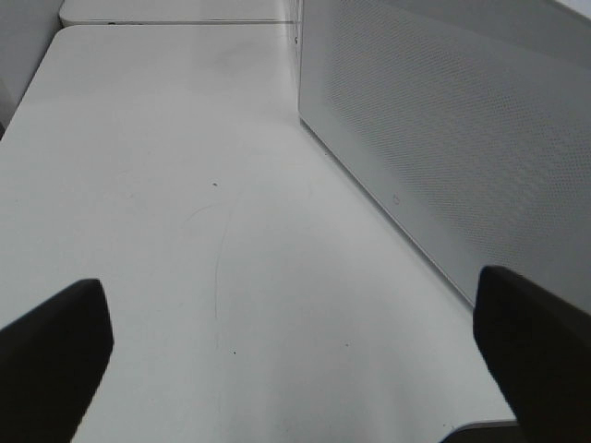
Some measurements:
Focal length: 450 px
(1) Please tell me the depth of the spot at pixel <495, 302> as seen from the camera.
Solution: about 4.4 inches
(2) Which is at a greater distance from the camera, the spot at pixel <130, 423> or the spot at pixel <42, 366>?
Solution: the spot at pixel <130, 423>
(3) What distance is there between the spot at pixel <42, 366> and the spot at pixel <172, 424>?
Solution: about 11.0 inches
(4) Could you estimate how far the spot at pixel <559, 294> is from the camera?
Solution: about 11.9 inches
